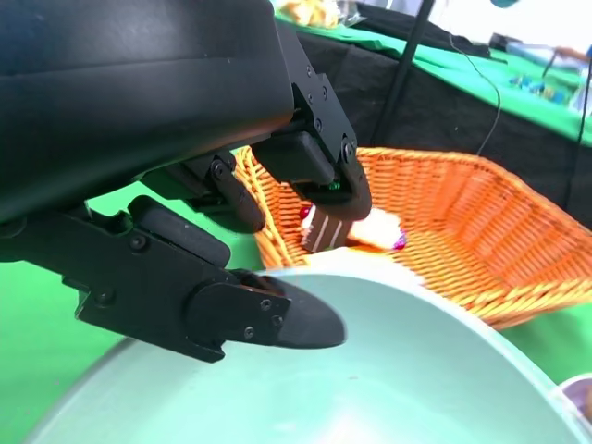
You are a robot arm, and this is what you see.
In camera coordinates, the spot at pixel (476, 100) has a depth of 781 mm.
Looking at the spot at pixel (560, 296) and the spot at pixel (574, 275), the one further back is the spot at pixel (574, 275).
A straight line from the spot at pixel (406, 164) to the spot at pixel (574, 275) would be 186 mm long.
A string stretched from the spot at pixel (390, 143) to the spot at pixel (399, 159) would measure 509 mm.
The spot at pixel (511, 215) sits 367 mm from the camera.
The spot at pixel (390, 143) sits 879 mm from the camera.
